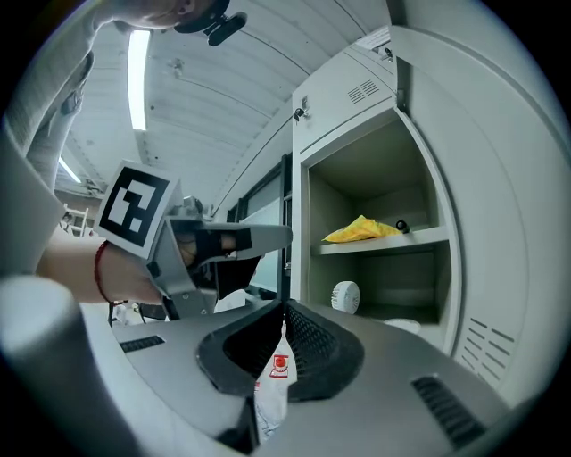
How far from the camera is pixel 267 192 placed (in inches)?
90.91

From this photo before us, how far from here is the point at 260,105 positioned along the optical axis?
129.9 cm

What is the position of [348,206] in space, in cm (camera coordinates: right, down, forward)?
(26.3, -10.3, 53.4)

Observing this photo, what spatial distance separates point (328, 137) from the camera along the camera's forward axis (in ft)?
0.852

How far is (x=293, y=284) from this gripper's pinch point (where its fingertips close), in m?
0.176

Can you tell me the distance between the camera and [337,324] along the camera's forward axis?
65 mm

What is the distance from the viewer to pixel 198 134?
5.176 feet

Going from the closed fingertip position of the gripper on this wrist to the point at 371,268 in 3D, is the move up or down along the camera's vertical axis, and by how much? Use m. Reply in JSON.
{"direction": "down", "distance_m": 0.104}

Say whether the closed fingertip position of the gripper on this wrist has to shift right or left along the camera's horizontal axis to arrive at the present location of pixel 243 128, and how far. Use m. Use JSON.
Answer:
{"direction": "left", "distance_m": 0.597}

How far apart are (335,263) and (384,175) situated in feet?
1.116

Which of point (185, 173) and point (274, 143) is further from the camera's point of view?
point (185, 173)

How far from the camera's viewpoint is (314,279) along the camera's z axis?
0.326 metres

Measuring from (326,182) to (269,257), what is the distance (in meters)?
1.572

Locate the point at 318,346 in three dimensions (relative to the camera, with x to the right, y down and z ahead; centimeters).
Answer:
(1.9, 6.8, 6.4)

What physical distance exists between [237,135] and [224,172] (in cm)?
101.7

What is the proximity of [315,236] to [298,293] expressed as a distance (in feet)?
0.510

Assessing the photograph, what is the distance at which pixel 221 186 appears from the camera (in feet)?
9.887

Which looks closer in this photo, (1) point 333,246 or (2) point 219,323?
(2) point 219,323

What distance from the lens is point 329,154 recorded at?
0.935 feet

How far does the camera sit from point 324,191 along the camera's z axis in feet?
1.377

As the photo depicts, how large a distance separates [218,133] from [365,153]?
218.7 cm

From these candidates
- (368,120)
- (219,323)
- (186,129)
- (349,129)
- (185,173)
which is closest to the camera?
(219,323)

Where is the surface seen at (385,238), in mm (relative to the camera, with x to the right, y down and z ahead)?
(168, 13, 197)

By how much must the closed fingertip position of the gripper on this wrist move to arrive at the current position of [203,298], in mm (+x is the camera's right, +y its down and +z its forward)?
(-68, 9, -2)

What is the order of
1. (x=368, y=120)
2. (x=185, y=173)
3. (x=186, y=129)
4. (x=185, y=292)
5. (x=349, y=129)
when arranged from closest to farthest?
(x=185, y=292), (x=368, y=120), (x=349, y=129), (x=186, y=129), (x=185, y=173)

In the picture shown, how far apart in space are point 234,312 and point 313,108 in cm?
49.2

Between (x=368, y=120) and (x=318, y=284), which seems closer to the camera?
(x=368, y=120)
